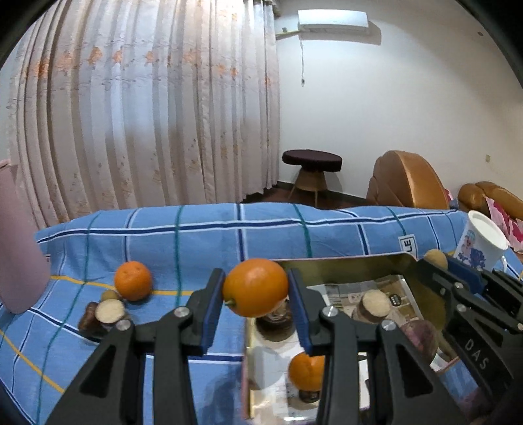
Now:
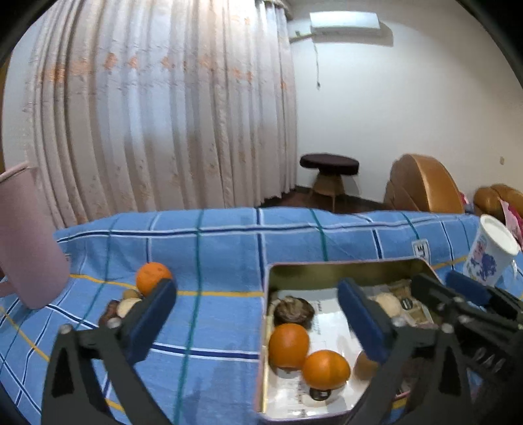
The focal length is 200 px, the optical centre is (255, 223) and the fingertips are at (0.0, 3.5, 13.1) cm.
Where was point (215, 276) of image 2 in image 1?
[195, 274]
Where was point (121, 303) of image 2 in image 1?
[100, 304]
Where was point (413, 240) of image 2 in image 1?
[399, 235]
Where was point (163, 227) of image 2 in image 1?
[141, 224]
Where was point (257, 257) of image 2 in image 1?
[238, 253]
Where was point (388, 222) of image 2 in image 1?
[374, 217]
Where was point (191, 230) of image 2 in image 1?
[170, 227]
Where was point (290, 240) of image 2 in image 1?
[272, 235]
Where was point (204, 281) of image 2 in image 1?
[183, 279]
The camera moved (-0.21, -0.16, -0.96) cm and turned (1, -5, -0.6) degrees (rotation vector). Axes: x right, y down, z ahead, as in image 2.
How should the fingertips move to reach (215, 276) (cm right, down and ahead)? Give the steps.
In image 1: (195, 274)
Lens distortion: small
Without the rotation = (195, 274) rotated by (-1, 5, 0.6) degrees = (213, 276)
Disparity in x = 213 - 215 = -2 px, too small to triangulate
Estimated depth ≈ 23.4 cm
Right of the camera ≈ -4.8 cm
Down from the camera ≈ 6.5 cm
Offset = (right, down, depth) - fingertips = (-4.8, 6.5, 23.4) - (0.0, 3.5, 13.1) = (-4.8, 3.0, 10.3) cm
Would the fingertips close on that exact spot? no
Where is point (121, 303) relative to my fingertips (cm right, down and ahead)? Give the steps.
In image 1: (100, 304)
Lens distortion: too large to triangulate
Estimated depth ≈ 16.8 cm
Right of the camera ≈ -14.5 cm
Down from the camera ≈ 8.6 cm
Offset = (right, down, depth) - fingertips = (-14.5, 8.6, 16.8) - (0.0, 3.5, 13.1) = (-14.5, 5.1, 3.7) cm
Would the fingertips close on that exact spot? no
